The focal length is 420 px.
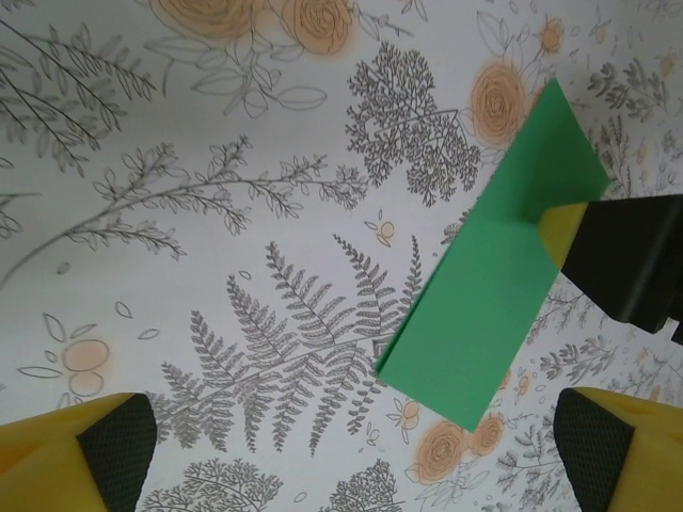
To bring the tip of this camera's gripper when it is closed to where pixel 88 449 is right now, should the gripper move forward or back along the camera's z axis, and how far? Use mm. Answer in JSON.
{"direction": "back", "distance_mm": 22}

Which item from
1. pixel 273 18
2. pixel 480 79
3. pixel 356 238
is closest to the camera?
pixel 273 18

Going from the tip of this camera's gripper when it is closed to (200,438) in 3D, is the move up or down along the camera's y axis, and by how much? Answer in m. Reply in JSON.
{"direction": "down", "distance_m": 0.037}

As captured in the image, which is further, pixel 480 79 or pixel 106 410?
pixel 480 79

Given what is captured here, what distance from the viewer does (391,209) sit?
0.189 m

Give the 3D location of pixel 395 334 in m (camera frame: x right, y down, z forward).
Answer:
(0.025, 0.038, 0.205)

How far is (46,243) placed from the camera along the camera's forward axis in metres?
0.124

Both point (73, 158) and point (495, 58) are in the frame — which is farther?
point (495, 58)

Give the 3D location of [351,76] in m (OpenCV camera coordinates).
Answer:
(0.003, -0.072, 0.166)

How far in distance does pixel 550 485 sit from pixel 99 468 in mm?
352

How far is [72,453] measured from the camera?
0.068 meters

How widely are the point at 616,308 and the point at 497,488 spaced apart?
16.7 centimetres

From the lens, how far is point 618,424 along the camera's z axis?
72mm

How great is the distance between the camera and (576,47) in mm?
237

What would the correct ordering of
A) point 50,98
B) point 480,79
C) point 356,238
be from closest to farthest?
point 50,98 < point 356,238 < point 480,79

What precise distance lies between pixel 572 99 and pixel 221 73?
0.208 metres

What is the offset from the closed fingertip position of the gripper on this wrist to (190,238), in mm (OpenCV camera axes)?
(-56, -41, 52)

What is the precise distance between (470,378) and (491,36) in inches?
7.21

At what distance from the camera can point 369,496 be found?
21.8cm

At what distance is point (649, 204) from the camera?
17.7cm

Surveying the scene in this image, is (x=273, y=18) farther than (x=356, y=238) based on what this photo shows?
No

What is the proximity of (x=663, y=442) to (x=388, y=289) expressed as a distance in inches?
5.37

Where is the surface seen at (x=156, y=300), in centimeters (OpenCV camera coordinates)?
(-6.5, 1.5, 14.3)

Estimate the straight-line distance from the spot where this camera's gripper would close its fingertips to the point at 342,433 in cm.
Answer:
11.7

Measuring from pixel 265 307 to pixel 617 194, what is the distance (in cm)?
26.5

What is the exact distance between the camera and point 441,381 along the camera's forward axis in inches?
9.05

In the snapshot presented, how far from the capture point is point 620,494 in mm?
72
